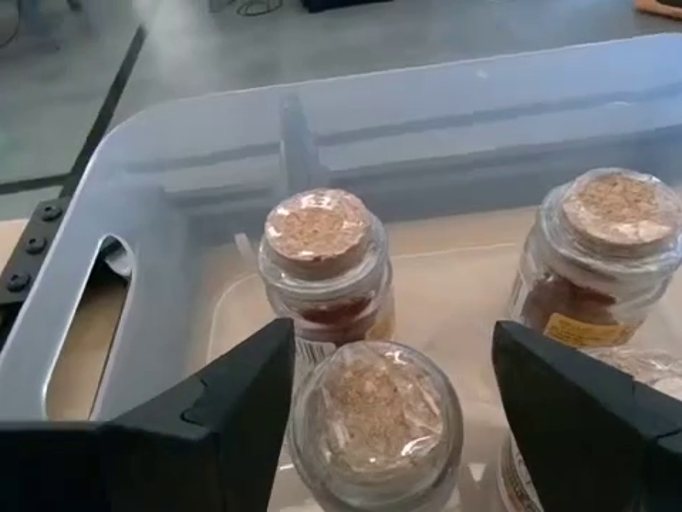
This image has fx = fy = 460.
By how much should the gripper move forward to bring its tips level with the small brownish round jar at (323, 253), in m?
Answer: Approximately 0.021 metres.
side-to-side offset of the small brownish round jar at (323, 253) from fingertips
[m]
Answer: 0.015 metres to the left.
